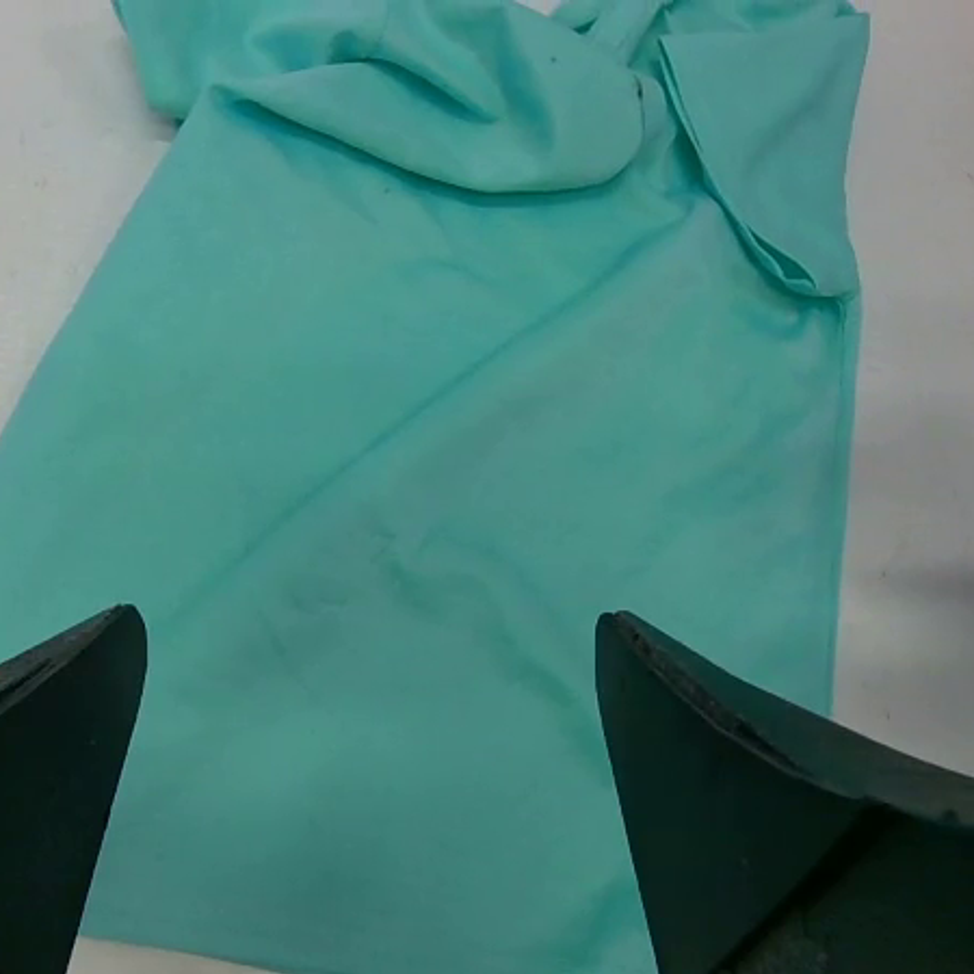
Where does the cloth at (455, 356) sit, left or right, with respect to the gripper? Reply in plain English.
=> With the gripper as reference, the cloth at (455, 356) sits to the right.
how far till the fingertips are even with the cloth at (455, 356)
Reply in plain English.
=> Ignoring sideways offset, the cloth at (455, 356) is ahead of the fingertips along the gripper's pointing direction by 22.2 cm.
